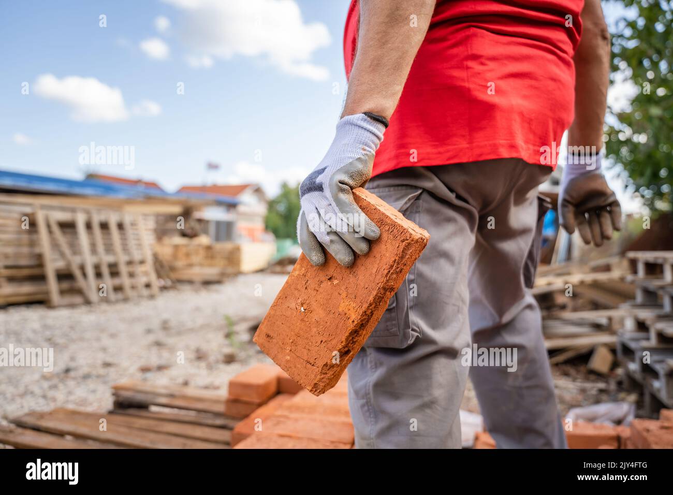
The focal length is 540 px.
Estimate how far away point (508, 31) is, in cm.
73.4
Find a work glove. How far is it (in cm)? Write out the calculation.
Position in the image: (336, 193)
Opposite edges: (322, 263), (361, 114)
Span in the image = √((361 − 322)² + (263 − 114)²) = 154 px
Real span ≈ 19.0 cm
Distance from the camera = focal length × real span / span in the image = 540 × 19.0 / 154 = 66.6 cm
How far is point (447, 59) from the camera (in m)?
0.718
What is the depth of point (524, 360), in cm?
91.9
